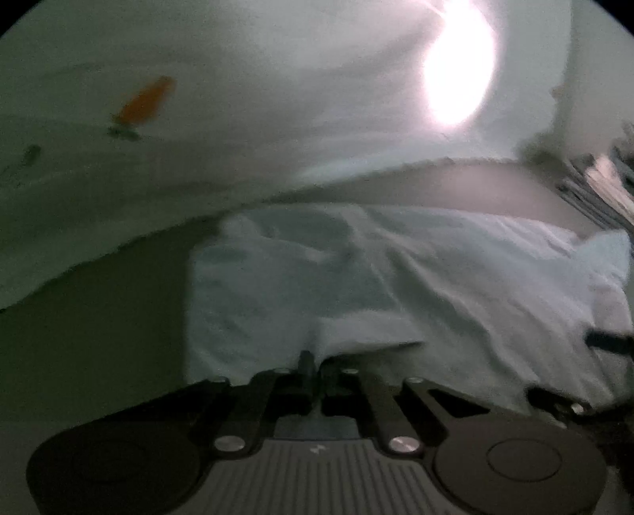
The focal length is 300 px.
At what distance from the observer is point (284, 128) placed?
265 mm

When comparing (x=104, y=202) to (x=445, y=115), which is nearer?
(x=104, y=202)

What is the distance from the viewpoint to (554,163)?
0.552 metres

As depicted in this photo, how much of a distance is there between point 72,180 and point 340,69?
0.274 meters

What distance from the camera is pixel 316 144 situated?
29.5cm

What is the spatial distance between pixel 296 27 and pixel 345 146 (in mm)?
149

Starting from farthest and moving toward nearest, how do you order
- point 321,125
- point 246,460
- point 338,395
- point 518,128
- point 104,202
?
point 518,128
point 321,125
point 104,202
point 338,395
point 246,460

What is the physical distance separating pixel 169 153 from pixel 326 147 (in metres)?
0.165

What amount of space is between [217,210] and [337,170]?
0.478 feet

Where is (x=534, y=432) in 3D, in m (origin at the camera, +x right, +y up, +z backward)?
(0.055, -0.037, -0.054)

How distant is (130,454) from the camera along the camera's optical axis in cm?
5.0

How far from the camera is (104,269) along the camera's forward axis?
271 mm

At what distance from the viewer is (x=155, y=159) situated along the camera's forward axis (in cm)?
21.9

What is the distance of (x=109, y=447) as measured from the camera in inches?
1.99

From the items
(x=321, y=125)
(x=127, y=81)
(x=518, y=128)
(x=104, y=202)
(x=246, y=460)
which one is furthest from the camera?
(x=518, y=128)

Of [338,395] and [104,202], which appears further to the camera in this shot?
[104,202]

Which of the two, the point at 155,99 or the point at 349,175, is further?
the point at 349,175

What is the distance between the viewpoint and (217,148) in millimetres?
244

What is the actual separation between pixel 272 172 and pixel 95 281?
0.737ft

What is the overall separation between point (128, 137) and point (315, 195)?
0.691ft

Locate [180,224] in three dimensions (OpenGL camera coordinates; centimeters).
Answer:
(-13.4, 6.3, -27.7)

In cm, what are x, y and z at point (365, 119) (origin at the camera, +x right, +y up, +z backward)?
(5.9, 19.1, -30.4)

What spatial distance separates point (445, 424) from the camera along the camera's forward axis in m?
0.066
